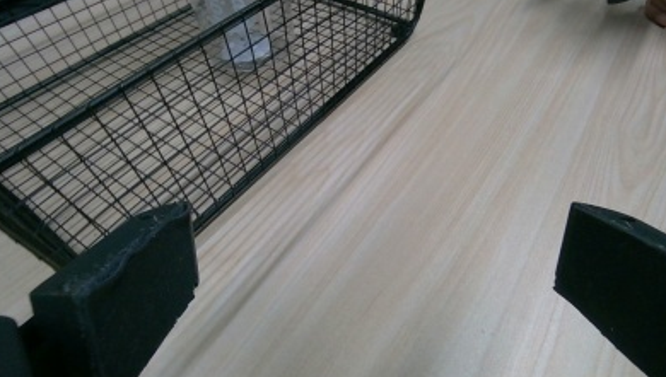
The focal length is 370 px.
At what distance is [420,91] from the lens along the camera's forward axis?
0.293 metres

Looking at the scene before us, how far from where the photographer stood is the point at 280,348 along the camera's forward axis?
0.584 ft

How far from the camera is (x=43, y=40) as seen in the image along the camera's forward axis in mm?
348

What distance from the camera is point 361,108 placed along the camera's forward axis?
28.2 cm

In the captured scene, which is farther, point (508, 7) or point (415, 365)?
point (508, 7)

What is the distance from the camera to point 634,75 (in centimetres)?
29.8

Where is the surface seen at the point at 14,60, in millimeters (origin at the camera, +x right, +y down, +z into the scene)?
(-279, -113, 329)

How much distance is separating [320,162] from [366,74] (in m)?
0.098

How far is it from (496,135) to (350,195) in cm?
11.7

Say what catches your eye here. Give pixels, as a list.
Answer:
- wire basket (152, 130)

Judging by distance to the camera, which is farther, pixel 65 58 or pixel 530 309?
pixel 65 58

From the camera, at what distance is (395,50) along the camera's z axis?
32.1 centimetres

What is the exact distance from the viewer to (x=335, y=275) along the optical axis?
0.657 ft

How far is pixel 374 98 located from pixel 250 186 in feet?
0.399

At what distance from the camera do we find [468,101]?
284mm

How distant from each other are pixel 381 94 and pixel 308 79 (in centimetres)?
6.2

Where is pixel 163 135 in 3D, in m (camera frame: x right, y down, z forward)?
(-0.122, -0.038, 0.268)

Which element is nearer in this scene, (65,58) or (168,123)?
(168,123)
